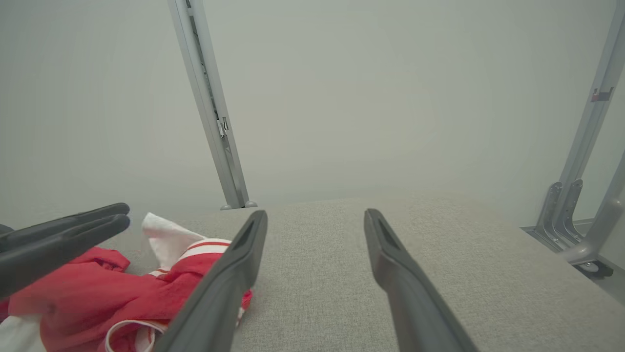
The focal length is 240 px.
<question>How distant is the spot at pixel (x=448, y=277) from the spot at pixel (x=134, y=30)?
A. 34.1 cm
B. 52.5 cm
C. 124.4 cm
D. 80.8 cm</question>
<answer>D</answer>
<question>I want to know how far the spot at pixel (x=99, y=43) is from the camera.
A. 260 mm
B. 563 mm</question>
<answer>B</answer>
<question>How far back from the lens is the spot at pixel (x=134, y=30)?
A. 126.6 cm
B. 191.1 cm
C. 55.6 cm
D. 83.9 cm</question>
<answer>C</answer>
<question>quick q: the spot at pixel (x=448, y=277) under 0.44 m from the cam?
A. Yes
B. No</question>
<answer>A</answer>
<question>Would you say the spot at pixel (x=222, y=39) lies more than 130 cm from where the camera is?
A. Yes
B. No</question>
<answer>B</answer>
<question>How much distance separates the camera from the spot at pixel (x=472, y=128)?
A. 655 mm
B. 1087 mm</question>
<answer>A</answer>
